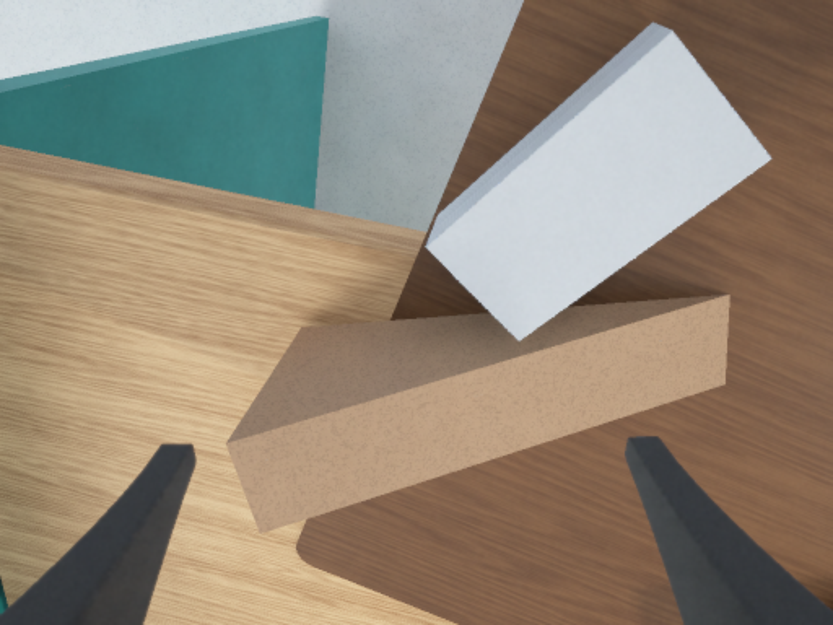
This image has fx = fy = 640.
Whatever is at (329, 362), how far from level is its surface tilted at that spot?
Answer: About 90 degrees
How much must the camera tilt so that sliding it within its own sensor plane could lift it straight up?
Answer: About 61 degrees
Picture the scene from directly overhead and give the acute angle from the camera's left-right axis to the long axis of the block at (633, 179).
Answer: About 45 degrees
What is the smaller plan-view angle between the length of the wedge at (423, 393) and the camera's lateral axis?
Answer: About 10 degrees
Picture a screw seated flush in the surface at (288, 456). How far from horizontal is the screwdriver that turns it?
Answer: About 66 degrees
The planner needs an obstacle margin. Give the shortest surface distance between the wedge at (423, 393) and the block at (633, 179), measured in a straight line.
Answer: About 0.6 centimeters
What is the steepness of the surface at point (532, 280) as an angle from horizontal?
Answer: About 0 degrees
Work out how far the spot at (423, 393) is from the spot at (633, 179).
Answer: About 10.7 centimeters
